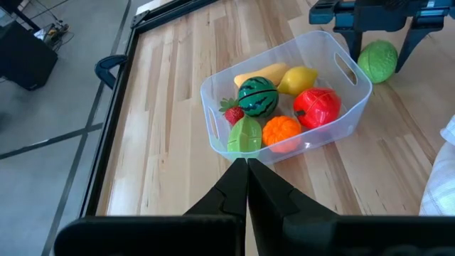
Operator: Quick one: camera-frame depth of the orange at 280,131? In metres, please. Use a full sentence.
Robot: The distance from the camera to the orange at 280,131 is 0.306 m.
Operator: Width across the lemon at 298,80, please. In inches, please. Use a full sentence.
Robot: The width of the lemon at 298,80 is 1.9 in.
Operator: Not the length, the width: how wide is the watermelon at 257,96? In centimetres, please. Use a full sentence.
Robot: From the image, the width of the watermelon at 257,96 is estimated at 6.0 cm.
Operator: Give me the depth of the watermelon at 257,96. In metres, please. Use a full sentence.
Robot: From where the picture was taken, the watermelon at 257,96 is about 0.333 m away.
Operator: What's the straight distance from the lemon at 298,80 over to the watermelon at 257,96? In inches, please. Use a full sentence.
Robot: The lemon at 298,80 and the watermelon at 257,96 sit about 2.6 in from each other.
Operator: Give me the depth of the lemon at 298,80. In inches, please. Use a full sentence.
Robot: Looking through the camera, the lemon at 298,80 is about 13.4 in away.
